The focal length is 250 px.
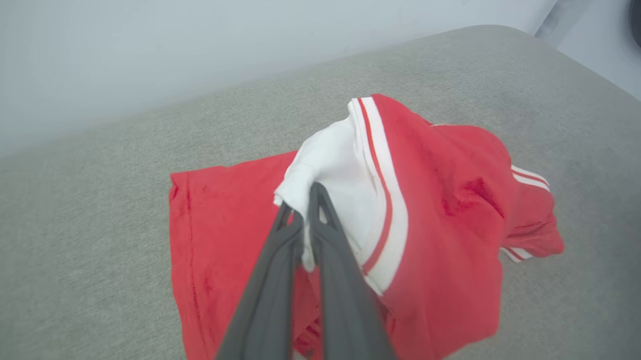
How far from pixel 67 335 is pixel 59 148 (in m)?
0.237

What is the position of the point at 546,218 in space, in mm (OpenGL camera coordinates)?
(185, -31, -201)

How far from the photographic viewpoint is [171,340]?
180 millimetres

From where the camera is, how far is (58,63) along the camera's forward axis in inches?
14.36

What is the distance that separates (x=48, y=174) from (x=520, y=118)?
57.5 cm

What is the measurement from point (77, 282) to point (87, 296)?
1.8cm

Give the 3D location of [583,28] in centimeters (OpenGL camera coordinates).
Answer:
(91.3, 52.6, -79.8)

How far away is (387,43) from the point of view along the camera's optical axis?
621 millimetres

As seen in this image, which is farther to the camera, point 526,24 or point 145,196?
point 526,24

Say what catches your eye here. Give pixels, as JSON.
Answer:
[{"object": "garment", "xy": [444, 211]}]

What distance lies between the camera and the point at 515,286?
0.211 meters

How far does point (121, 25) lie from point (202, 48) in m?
0.123

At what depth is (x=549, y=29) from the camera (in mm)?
890

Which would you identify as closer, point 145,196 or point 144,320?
point 144,320

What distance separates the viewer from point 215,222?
0.228 meters

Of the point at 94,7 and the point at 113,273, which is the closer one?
the point at 113,273

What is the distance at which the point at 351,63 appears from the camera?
15.36 inches

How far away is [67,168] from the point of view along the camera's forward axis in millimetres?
272
